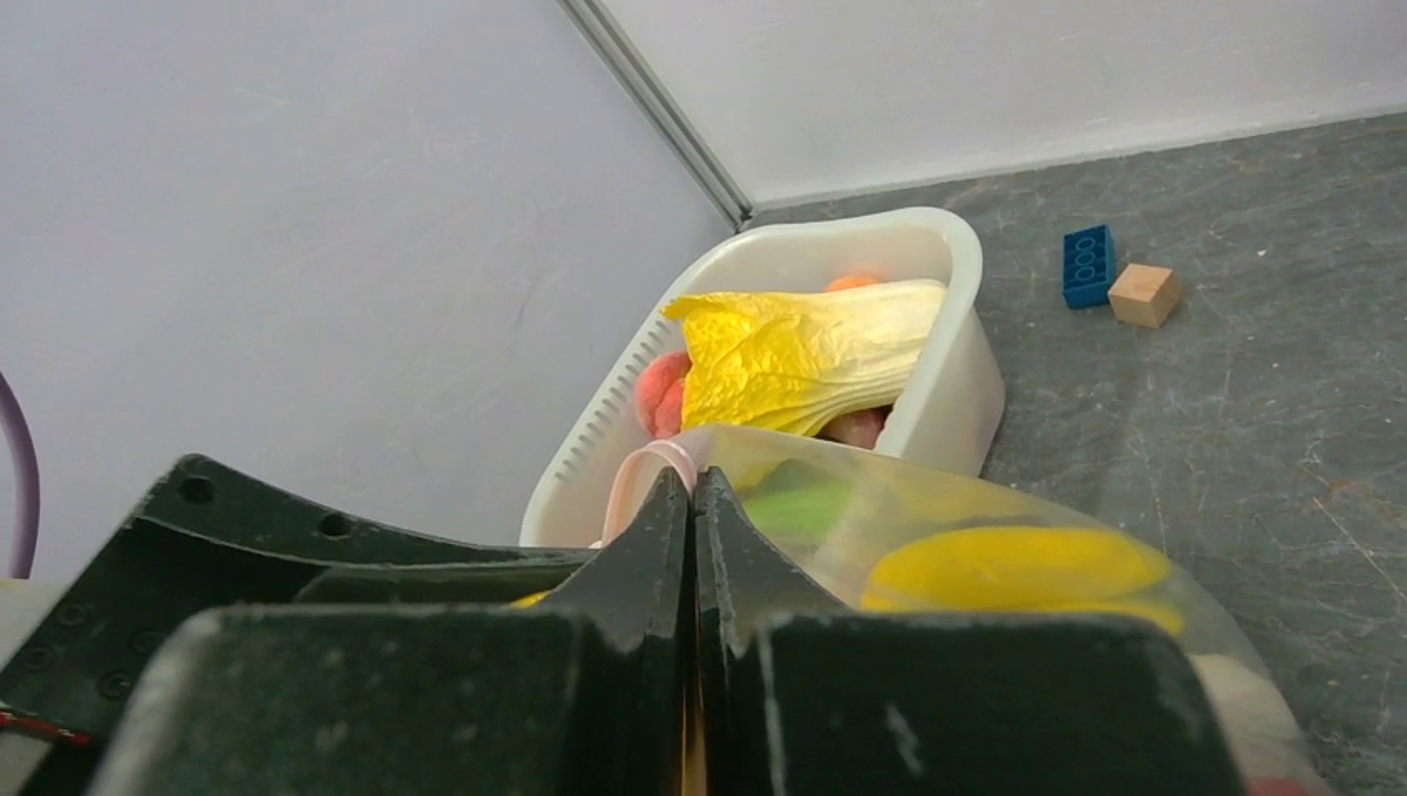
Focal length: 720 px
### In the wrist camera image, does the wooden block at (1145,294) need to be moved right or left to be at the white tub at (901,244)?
Left.

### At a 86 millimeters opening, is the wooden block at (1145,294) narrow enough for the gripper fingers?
Yes.

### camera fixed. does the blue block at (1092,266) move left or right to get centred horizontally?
Left.

